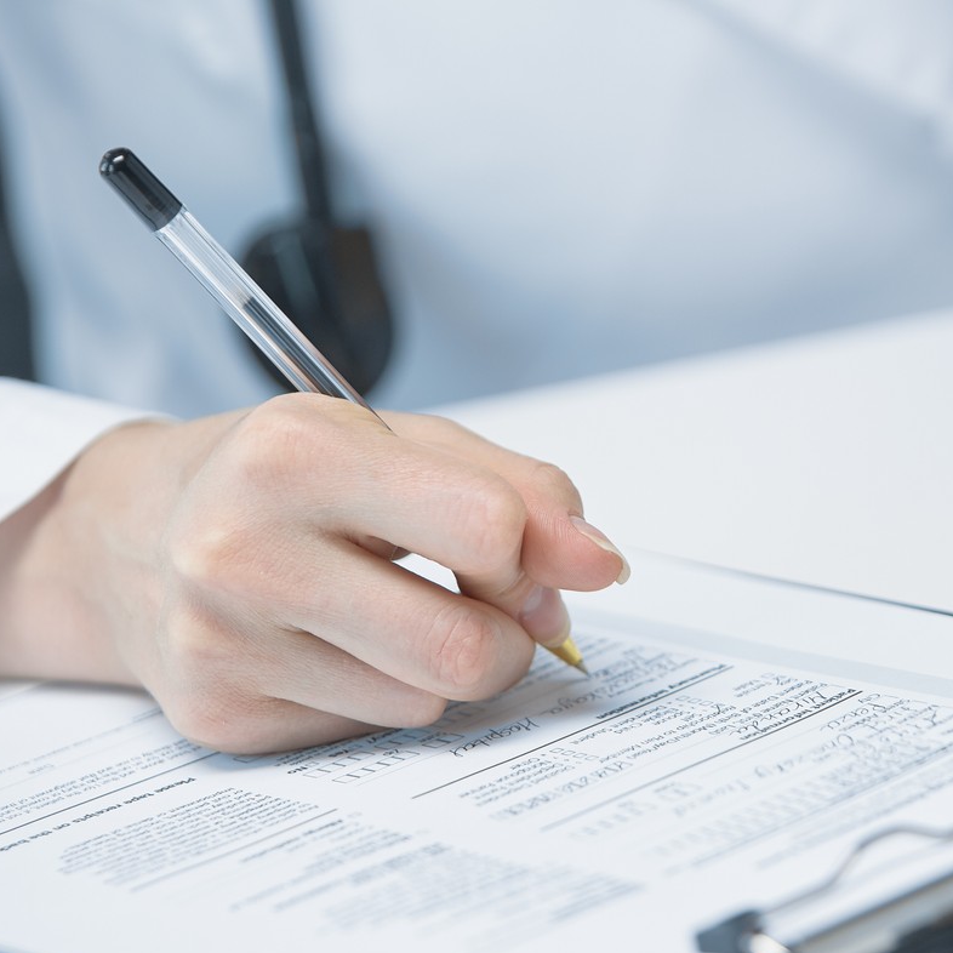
The white paper document at x=466, y=814 and the ballpoint pen at x=243, y=297 differ in depth, and the closer of them is the white paper document.
Going straight from the ballpoint pen at x=243, y=297 to the clipboard clip lever at x=941, y=882 covers 18 cm.
The distance between the lens and the clipboard clip lever at x=941, y=882 is 37 cm.
